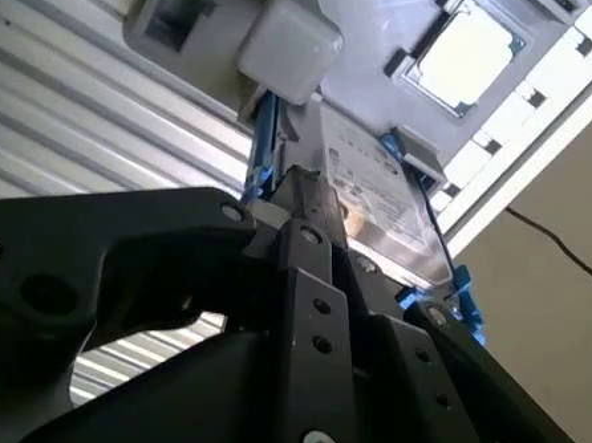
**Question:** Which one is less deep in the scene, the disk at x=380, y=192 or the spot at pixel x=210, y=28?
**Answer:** Going with the disk at x=380, y=192.

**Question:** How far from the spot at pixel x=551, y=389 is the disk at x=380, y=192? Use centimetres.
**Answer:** It's about 174.0 centimetres.

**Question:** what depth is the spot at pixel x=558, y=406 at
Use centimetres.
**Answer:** It's 175.7 centimetres away.

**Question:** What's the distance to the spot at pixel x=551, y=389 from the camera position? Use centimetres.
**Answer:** Depth: 170.4 centimetres.

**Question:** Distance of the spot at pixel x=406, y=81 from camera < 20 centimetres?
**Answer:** No.

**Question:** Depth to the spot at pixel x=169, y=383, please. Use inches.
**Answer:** Its depth is about 2.8 inches.

